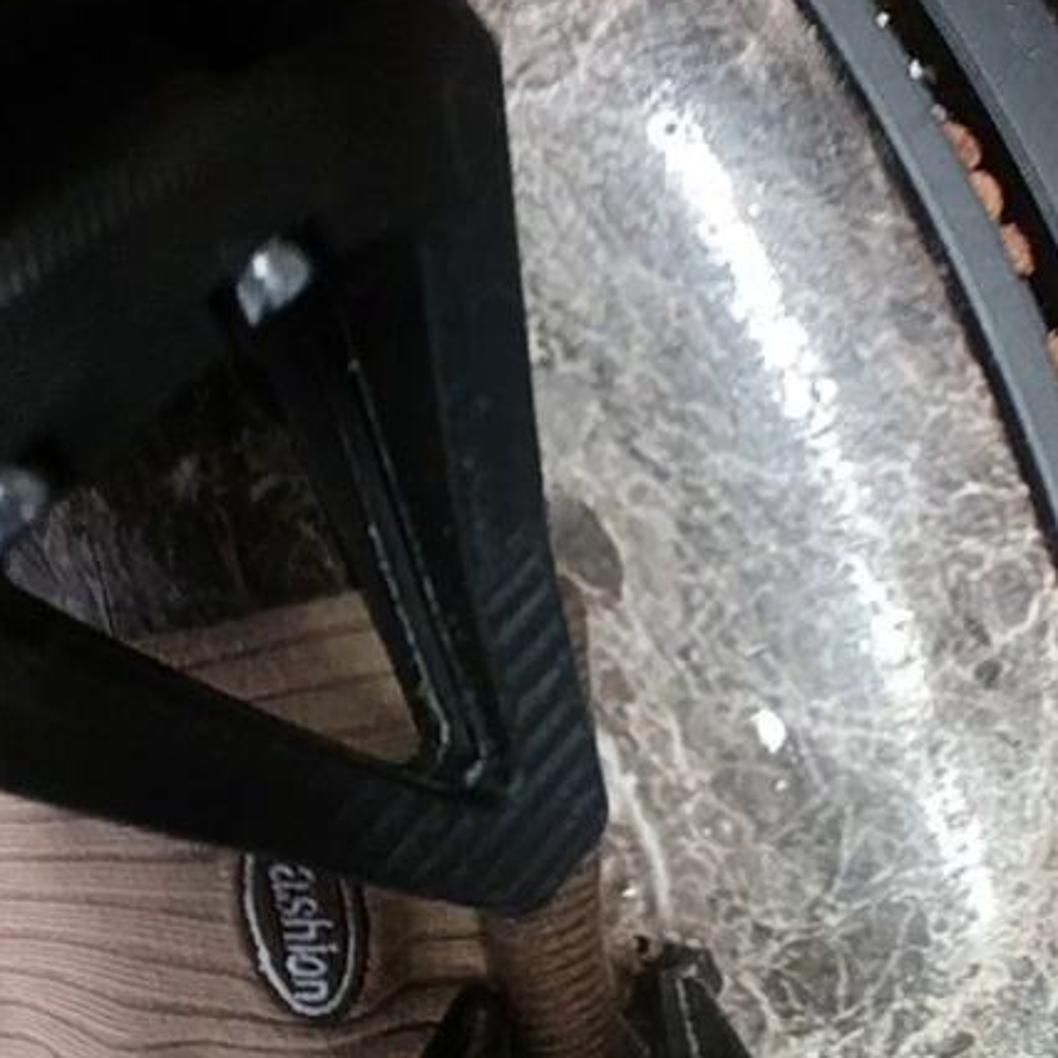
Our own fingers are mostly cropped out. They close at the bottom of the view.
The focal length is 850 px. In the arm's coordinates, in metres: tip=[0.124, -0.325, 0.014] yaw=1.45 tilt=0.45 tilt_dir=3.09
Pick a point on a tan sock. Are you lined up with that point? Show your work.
Tan sock: pixel (65, 887)
Going straight down, the gripper lands at: (586, 1016)
Error right in the picture ≈ -0.073 m
Error up in the picture ≈ 0.010 m
Picture right, in the arm's axes = (cos(yaw), sin(yaw)) = (cos(1.45), sin(1.45)) = (0.121, 0.993)
Picture up, in the arm's axes = (-sin(yaw), cos(yaw)) = (-0.993, 0.121)
Move = error right × picture right + error up × picture up = -0.073 × (0.121, 0.993) + 0.010 × (-0.993, 0.121) = (-0.019, -0.071) m
Goal = tip + move = (0.124, -0.325) + (-0.019, -0.071) = (0.105, -0.396) m
Distance to move = √((-0.019)² + (-0.071)²) = 0.073 m
Lined up (within 0.02 m)? 0.073 ≥ 0.02, so no
